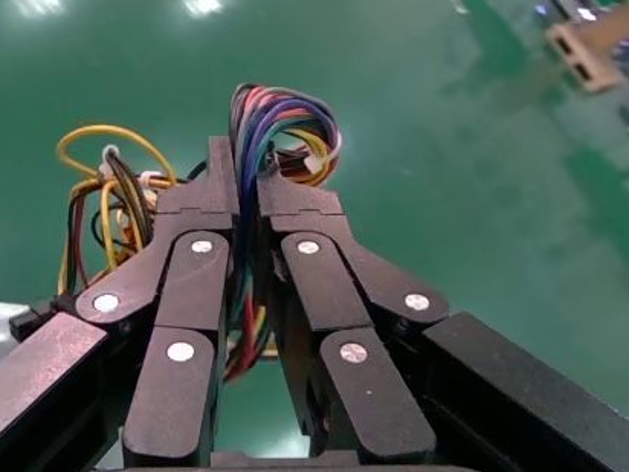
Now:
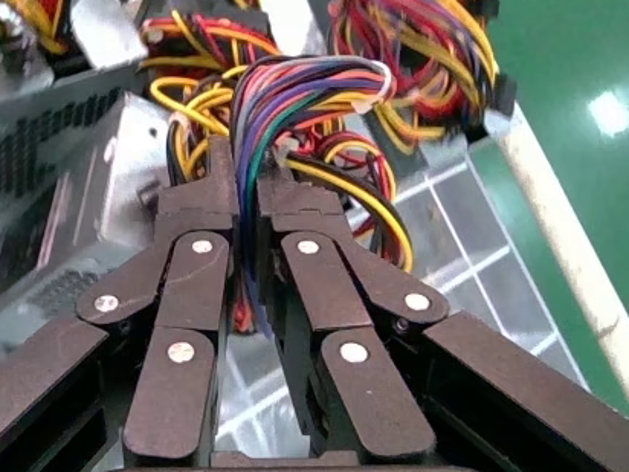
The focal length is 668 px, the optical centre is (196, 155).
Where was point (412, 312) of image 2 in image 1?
on the gripper
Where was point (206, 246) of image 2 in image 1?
on the gripper
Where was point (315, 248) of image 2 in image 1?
on the gripper
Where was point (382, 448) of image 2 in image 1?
on the gripper
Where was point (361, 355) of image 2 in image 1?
on the gripper
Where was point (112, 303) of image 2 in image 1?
on the gripper
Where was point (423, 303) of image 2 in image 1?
on the gripper
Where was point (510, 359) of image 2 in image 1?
on the gripper
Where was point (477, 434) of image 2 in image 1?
on the gripper
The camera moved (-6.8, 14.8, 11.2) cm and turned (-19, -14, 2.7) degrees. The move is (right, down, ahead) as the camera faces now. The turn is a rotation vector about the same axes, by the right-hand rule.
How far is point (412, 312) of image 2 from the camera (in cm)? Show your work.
Same point in image 1: it moves with the camera, so can't triangulate
Depth ≈ 9.9 cm
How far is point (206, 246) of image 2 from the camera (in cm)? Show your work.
Same point in image 1: it moves with the camera, so can't triangulate
Depth ≈ 12.0 cm
